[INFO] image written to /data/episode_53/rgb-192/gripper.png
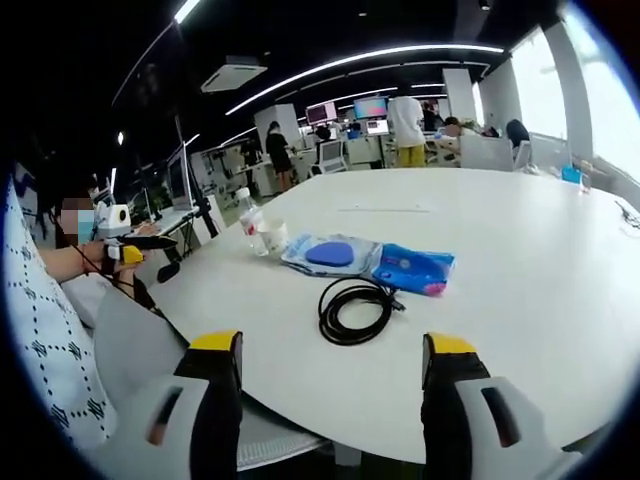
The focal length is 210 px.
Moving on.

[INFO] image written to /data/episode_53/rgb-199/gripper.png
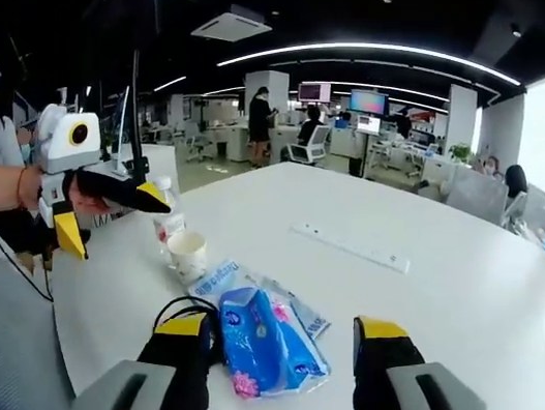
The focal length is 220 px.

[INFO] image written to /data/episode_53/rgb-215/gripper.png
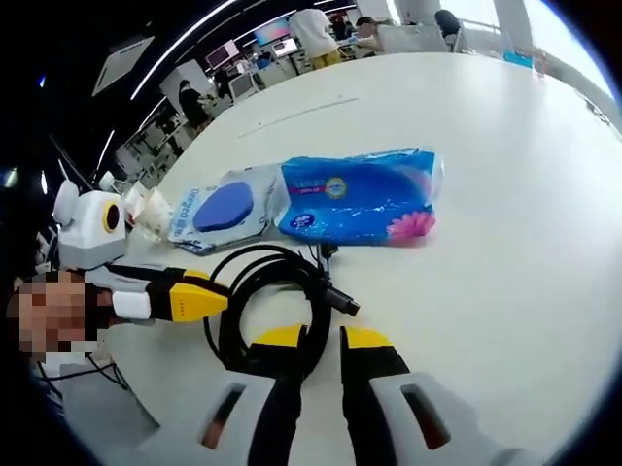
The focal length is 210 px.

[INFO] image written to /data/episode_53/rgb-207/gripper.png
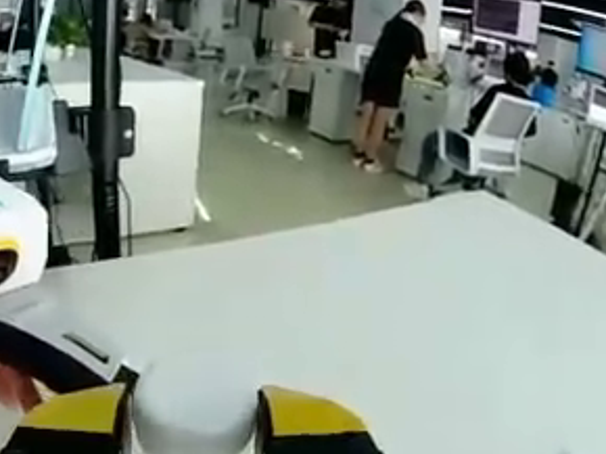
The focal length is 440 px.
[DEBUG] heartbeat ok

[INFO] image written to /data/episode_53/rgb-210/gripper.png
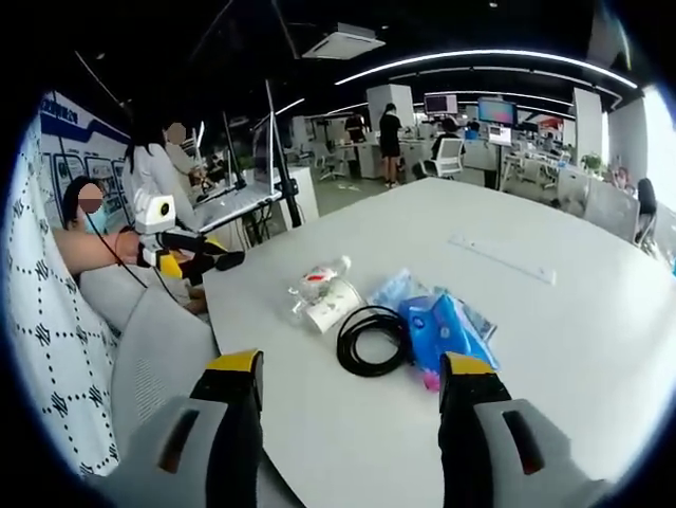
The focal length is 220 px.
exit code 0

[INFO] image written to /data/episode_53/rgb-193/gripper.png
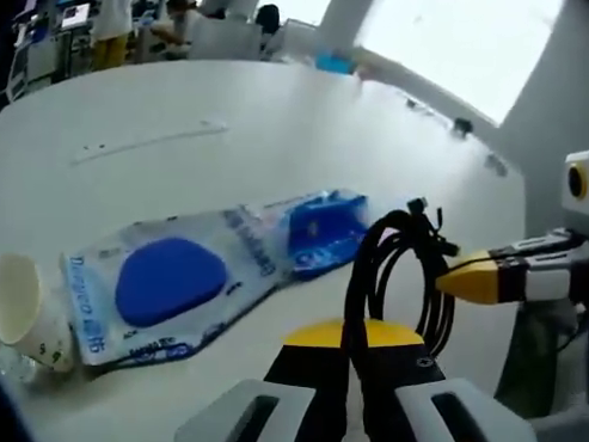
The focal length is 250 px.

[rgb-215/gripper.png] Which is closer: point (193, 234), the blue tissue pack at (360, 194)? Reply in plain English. the blue tissue pack at (360, 194)
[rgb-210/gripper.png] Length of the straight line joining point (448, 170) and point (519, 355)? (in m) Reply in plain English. My estimate is 3.085 m.
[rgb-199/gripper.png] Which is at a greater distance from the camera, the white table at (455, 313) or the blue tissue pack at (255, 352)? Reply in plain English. The white table is the more distant one.
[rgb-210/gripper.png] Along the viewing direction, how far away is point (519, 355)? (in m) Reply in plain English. Approximately 0.242 m.
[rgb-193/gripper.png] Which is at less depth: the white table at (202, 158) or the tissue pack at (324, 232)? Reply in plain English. Looks like the tissue pack.
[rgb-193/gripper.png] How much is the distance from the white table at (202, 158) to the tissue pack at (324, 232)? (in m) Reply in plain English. Roughly 0.215 m in a straight line.
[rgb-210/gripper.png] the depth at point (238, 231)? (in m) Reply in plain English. It's about 1.766 m away.
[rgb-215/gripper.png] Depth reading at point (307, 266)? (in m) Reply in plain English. I'd say 0.145 m.
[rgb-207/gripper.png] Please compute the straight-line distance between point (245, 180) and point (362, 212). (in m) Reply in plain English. Estimated: 0.808 m.
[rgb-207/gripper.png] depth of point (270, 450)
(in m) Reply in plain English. Depth: 0.088 m.
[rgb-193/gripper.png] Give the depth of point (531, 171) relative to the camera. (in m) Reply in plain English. Looks like 1.309 m.
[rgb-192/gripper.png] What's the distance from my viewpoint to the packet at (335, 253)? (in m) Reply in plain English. It's about 0.450 m away.
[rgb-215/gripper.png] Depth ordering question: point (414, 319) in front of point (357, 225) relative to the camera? Yes
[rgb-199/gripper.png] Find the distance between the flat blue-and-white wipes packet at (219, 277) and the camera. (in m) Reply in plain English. About 0.351 m.
